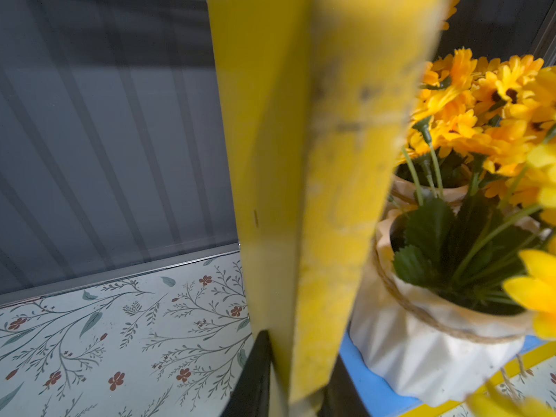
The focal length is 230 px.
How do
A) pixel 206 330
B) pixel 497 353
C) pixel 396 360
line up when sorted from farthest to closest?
pixel 206 330 → pixel 396 360 → pixel 497 353

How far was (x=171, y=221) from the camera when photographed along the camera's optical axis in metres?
0.403

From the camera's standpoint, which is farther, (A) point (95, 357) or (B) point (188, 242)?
(B) point (188, 242)

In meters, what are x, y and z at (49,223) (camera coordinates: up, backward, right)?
(-0.020, -0.350, -0.320)

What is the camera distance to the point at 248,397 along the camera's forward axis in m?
0.063

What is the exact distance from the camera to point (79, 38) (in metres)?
0.255

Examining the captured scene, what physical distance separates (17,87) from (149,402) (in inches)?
13.48

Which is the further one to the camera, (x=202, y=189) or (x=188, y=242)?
(x=188, y=242)

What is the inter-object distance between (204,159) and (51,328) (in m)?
0.285

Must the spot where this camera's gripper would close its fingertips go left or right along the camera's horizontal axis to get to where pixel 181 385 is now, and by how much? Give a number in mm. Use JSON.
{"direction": "left", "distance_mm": 115}

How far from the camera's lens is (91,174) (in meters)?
0.330

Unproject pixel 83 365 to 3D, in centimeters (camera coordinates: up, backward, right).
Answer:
(-17.3, -29.1, -22.8)

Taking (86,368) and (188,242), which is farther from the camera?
(188,242)

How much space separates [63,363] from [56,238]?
0.540ft

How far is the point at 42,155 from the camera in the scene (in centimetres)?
30.2

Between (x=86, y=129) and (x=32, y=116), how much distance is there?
4.6cm

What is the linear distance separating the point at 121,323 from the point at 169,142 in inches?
9.35

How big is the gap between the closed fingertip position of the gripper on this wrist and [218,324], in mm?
263

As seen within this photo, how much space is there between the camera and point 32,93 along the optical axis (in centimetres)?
26.9

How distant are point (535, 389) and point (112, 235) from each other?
60.3 centimetres

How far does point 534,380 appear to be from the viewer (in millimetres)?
264

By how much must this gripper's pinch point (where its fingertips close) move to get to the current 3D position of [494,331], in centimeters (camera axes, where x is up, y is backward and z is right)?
(-0.7, -1.5, 10.2)

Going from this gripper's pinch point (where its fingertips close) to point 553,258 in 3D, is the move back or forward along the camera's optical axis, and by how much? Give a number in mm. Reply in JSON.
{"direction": "back", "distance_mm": 18}

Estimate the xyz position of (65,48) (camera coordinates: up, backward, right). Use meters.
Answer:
(0.155, -0.257, -0.219)

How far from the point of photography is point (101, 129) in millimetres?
304

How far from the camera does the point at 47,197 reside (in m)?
0.330

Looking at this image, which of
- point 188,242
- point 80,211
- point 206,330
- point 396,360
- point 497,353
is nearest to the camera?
point 497,353
